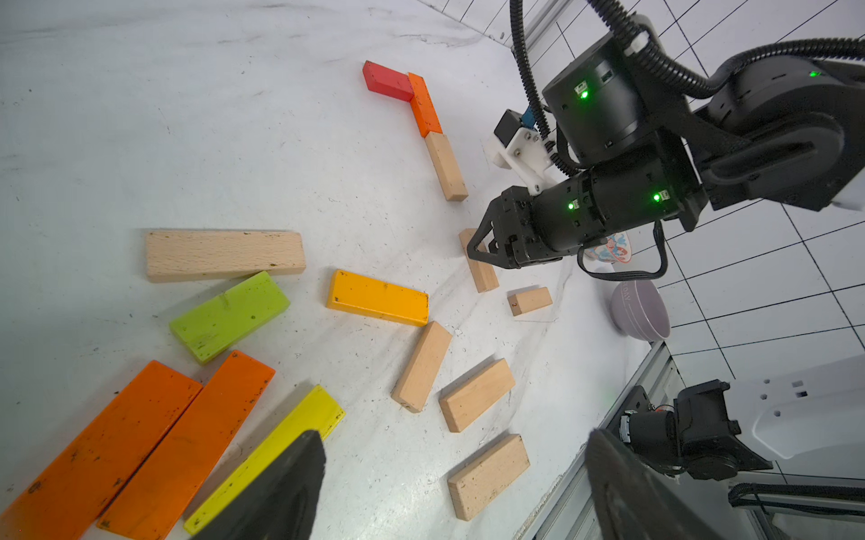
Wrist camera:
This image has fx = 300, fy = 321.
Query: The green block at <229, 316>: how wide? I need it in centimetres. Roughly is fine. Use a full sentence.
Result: The green block at <229, 316> is approximately 3 centimetres in width.
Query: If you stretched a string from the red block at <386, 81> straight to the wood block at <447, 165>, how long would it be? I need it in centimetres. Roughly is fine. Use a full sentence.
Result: Going straight from the red block at <386, 81> to the wood block at <447, 165> covers 12 centimetres.
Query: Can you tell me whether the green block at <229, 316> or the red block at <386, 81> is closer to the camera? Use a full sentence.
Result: Looking at the green block at <229, 316> and the red block at <386, 81>, the camera sits closer to the green block.
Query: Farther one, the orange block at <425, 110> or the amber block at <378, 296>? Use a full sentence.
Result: Out of the orange block at <425, 110> and the amber block at <378, 296>, the one further from the camera is the orange block.
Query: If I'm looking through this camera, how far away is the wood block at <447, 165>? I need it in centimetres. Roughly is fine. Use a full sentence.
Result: The wood block at <447, 165> appears at a camera distance of 39 centimetres.
